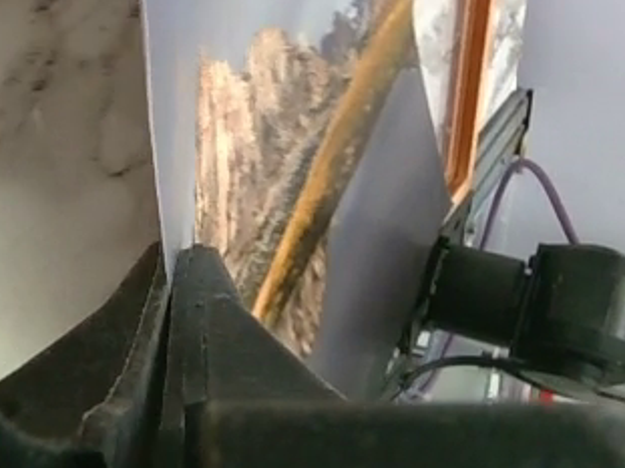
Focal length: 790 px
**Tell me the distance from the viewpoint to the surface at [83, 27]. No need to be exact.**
About 7 inches.

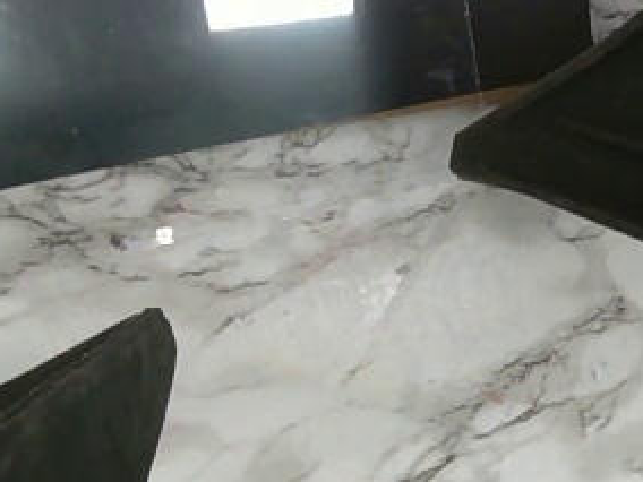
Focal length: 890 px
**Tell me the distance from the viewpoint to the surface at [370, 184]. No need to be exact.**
About 12 inches.

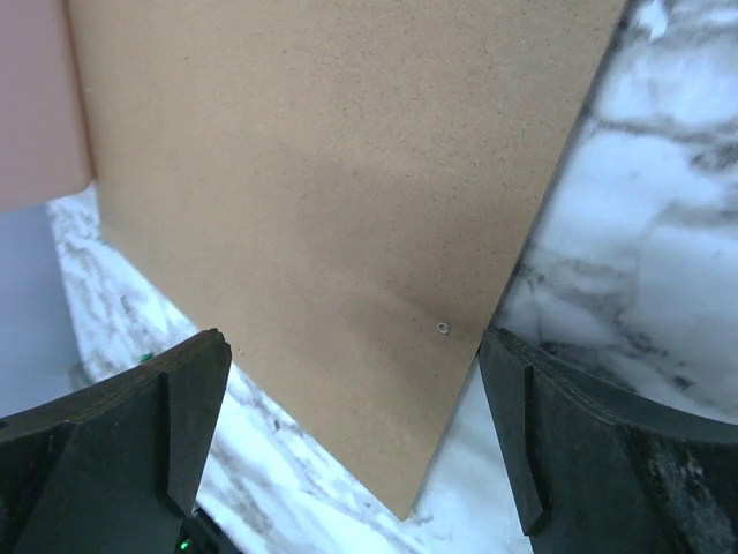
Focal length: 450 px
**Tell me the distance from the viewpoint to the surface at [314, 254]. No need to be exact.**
About 8 inches.

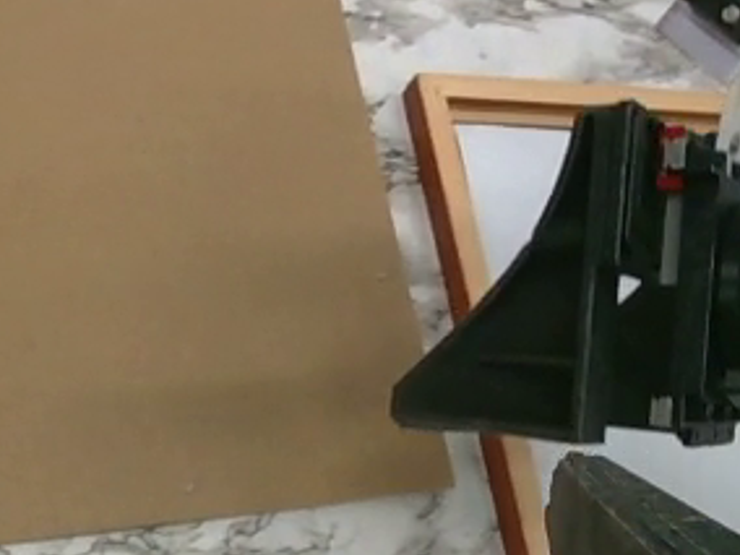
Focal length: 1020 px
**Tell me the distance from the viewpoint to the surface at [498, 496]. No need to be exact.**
About 18 inches.

